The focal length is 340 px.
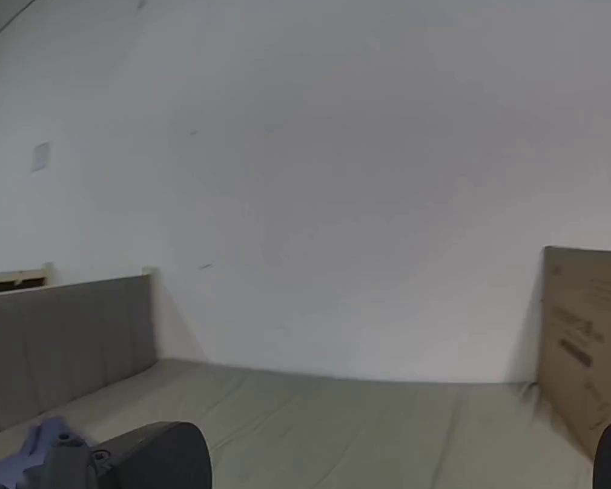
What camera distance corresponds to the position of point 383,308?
1.14 metres

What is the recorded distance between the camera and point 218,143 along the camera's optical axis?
133.5cm

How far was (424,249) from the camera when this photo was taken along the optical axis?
109.1cm

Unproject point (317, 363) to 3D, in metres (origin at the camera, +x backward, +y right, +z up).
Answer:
(-1.211, 0.032, -0.430)

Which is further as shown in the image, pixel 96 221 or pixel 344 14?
pixel 96 221

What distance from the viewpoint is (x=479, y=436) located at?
0.69 metres

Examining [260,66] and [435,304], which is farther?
[260,66]

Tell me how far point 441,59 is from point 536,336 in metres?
1.06

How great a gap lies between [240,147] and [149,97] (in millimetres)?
617

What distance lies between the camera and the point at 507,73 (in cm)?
99.7

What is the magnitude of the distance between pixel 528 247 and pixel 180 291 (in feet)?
4.41

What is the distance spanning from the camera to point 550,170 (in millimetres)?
953

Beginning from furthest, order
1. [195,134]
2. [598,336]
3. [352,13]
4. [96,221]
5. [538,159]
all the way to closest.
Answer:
[96,221] > [195,134] > [352,13] > [538,159] > [598,336]

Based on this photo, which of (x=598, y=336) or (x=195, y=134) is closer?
(x=598, y=336)

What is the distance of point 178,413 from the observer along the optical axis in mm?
894

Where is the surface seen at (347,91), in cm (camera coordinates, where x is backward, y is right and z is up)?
(-117.7, 12.8, 55.9)

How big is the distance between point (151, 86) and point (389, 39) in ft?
3.59

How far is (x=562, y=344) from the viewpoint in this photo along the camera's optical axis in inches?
30.02

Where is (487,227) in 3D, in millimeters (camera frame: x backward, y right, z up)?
(-1025, 595, 64)

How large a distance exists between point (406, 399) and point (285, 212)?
0.75m

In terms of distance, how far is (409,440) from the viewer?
71.7 centimetres

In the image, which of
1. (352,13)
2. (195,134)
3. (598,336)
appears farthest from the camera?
(195,134)

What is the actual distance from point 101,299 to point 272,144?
83.2 cm
